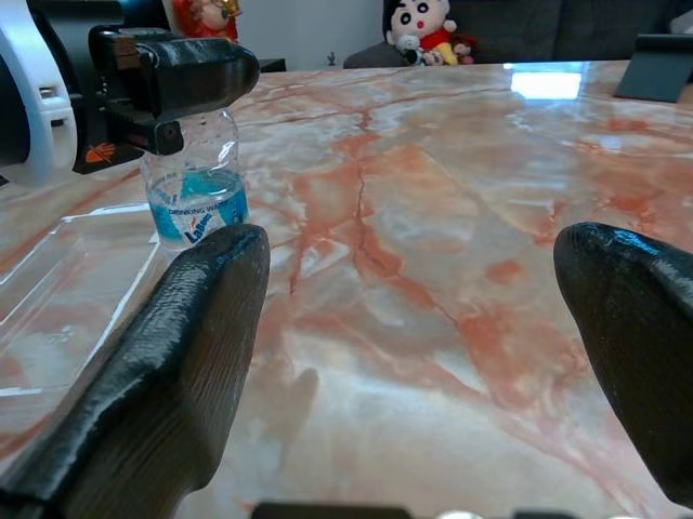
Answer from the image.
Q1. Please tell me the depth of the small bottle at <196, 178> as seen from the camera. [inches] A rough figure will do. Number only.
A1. 9

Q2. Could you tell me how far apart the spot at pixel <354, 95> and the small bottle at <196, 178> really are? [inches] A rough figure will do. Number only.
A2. 19

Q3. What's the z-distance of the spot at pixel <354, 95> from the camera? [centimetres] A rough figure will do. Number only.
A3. 66

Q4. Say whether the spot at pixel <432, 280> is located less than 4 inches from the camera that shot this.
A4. Nope

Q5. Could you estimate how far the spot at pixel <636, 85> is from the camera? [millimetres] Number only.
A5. 525

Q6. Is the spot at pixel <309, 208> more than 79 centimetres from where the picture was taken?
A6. Nope

